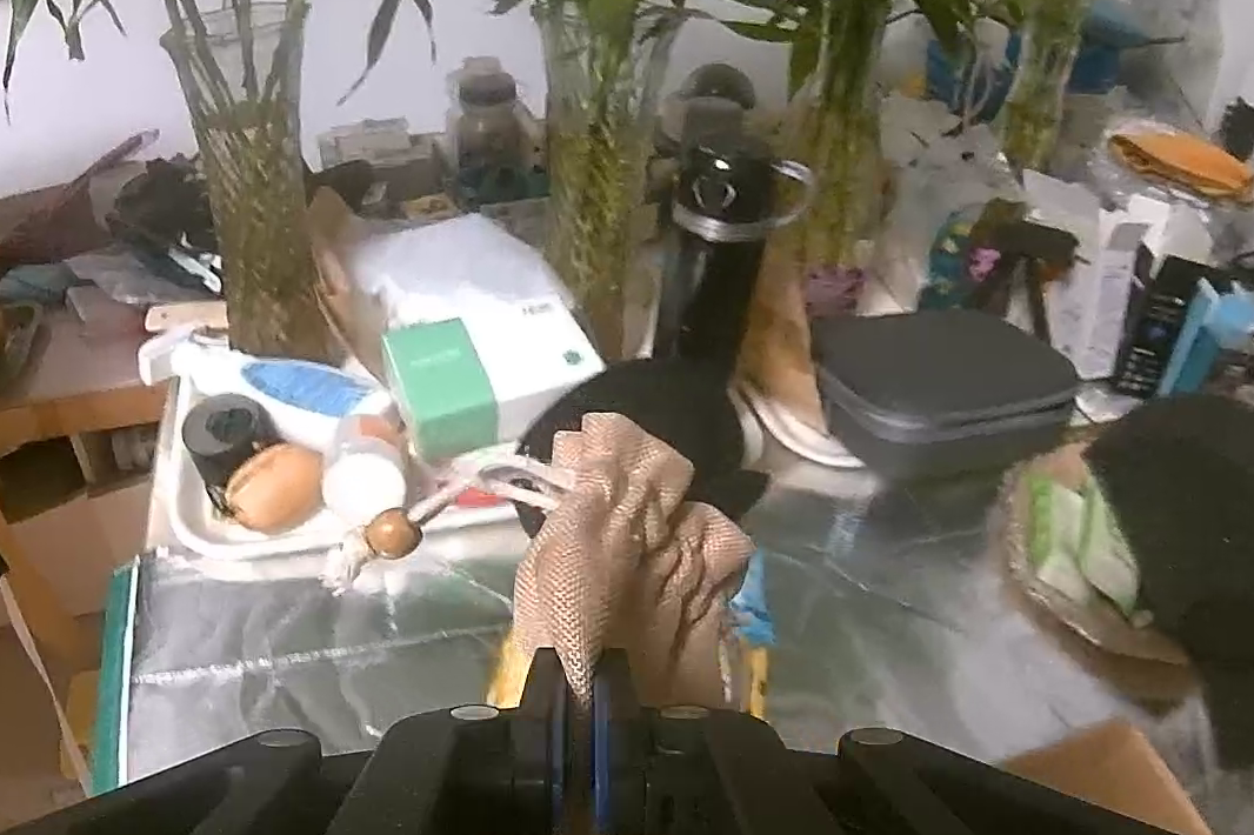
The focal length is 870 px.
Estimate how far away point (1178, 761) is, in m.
0.457
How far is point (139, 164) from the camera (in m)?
0.940
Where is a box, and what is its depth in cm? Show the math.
Position in the image: (469, 383)
Endpoints: (396, 401), (591, 346)
Apparent span = √((591 − 396)² + (401 − 346)²) = 203 px
True span ≈ 13.5 cm
Depth = focal length × true span ÷ apparent span = 870 × 13.5 ÷ 203 = 57.9 cm
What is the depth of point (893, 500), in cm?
63.1
